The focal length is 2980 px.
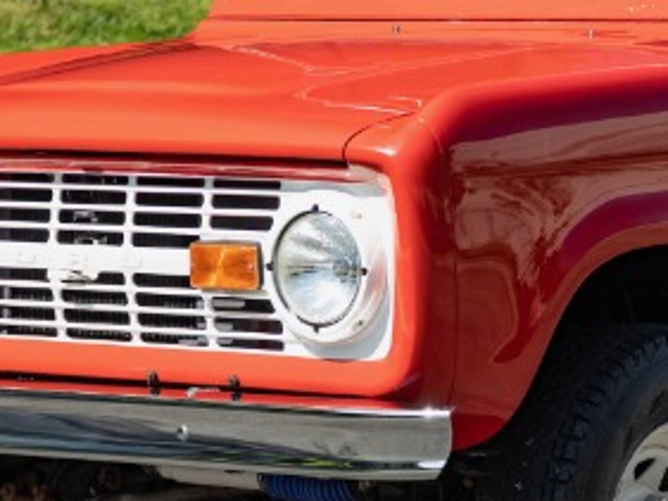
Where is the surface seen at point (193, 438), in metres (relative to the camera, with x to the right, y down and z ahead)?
(-0.27, 0.36, 5.73)

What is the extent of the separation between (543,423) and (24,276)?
1.11 m

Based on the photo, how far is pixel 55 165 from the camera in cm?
602

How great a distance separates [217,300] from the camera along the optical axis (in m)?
5.86

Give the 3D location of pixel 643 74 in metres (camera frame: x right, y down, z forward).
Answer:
(0.64, -0.36, 6.17)

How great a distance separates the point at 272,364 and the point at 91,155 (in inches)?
22.7

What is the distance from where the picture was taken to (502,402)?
19.0 ft

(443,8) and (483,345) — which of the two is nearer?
(483,345)

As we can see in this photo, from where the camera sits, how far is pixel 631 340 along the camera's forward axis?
19.8 feet

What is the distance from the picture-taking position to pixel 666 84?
6166 mm

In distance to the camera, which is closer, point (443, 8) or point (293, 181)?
point (293, 181)

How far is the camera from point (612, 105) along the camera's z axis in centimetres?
600

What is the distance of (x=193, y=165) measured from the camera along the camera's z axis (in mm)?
5855

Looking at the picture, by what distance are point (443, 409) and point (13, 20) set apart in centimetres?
1118

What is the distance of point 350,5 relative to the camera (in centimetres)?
758

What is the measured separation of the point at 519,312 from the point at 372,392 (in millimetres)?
334

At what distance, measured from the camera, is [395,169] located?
560cm

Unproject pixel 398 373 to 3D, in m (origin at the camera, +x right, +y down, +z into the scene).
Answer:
(0.12, 0.23, 5.66)

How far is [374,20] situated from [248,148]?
181 cm

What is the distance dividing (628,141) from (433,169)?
0.56 m

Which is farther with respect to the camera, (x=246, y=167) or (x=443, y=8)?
(x=443, y=8)
